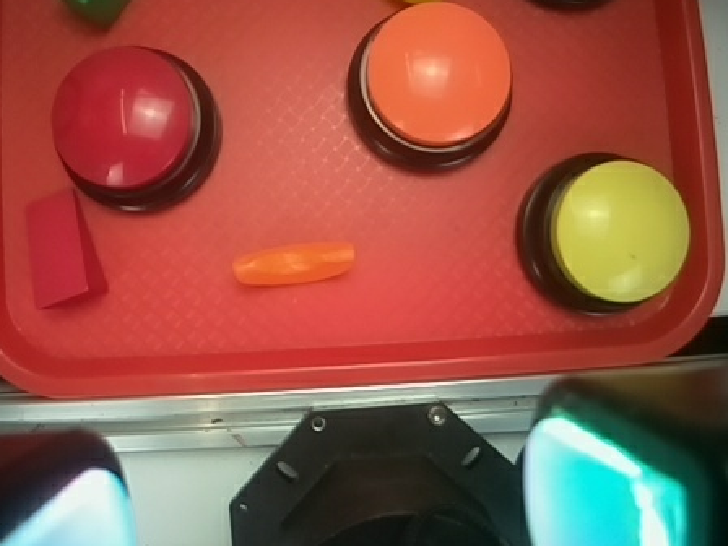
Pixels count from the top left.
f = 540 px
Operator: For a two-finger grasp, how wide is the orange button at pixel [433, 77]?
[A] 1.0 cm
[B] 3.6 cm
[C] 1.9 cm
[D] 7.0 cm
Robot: D
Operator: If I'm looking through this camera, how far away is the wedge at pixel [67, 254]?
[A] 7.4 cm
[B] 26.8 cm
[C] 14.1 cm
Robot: B
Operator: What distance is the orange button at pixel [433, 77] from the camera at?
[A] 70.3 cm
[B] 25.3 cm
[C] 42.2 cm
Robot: B
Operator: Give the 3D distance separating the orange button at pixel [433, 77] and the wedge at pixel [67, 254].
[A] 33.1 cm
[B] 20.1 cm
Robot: B
